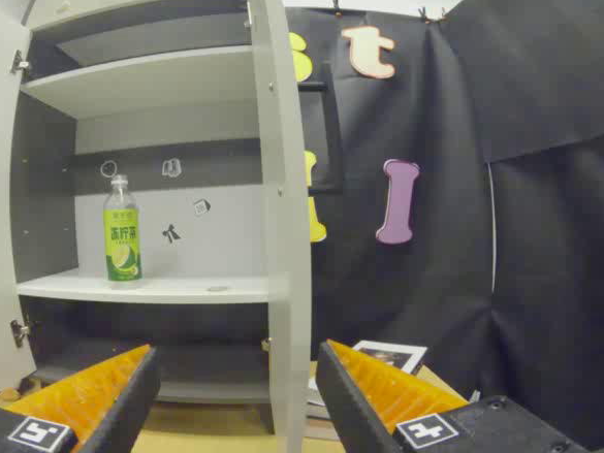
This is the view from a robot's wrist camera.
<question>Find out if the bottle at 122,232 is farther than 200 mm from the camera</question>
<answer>yes</answer>
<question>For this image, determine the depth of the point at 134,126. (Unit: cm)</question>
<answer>66.7 cm</answer>
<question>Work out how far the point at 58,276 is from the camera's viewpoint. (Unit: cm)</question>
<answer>54.9 cm</answer>
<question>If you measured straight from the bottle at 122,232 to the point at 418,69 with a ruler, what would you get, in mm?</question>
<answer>1103 mm</answer>
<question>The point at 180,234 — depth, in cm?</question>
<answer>69.1 cm</answer>
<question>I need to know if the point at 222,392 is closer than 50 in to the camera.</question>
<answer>yes</answer>
